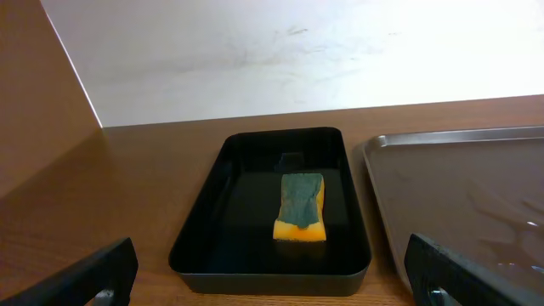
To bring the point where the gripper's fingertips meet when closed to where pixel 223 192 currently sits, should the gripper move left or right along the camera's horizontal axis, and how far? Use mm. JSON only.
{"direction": "left", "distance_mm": 71}

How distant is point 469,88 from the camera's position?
55.1 centimetres

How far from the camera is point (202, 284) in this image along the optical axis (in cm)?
25.4

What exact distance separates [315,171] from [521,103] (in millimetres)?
436

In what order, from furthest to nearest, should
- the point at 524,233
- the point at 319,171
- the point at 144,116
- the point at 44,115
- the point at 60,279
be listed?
the point at 144,116
the point at 44,115
the point at 319,171
the point at 524,233
the point at 60,279

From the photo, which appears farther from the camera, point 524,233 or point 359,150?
point 359,150

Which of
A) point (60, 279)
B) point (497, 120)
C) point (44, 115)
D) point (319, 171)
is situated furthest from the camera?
point (44, 115)

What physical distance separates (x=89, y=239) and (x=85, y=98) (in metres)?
0.441

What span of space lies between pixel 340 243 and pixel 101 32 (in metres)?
0.625

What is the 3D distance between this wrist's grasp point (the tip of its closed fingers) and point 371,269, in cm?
21.5

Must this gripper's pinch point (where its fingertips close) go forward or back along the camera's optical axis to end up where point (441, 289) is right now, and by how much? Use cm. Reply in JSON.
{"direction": "back", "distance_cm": 2.0}

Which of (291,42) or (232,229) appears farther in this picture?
(291,42)

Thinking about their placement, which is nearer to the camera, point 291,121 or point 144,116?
point 291,121

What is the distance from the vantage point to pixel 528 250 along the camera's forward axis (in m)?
0.262

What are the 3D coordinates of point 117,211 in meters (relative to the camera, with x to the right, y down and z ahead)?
(-0.226, 0.084, 0.400)

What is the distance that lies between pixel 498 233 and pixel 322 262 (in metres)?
0.185

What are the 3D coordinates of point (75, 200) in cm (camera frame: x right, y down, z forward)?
(-31.6, 7.4, 43.8)

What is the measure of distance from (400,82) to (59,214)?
0.645 metres

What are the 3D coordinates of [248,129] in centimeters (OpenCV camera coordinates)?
(-5.0, -5.0, 57.7)

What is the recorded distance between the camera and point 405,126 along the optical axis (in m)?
0.503

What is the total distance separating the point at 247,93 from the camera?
0.609m

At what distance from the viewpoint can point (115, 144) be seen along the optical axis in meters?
0.601

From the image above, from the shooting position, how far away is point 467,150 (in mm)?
412

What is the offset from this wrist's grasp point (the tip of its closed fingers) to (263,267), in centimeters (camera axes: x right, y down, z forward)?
(-0.8, 8.4, 19.1)

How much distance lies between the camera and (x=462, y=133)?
1.419ft

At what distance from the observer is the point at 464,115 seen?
0.508 meters

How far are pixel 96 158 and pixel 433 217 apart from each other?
598 mm
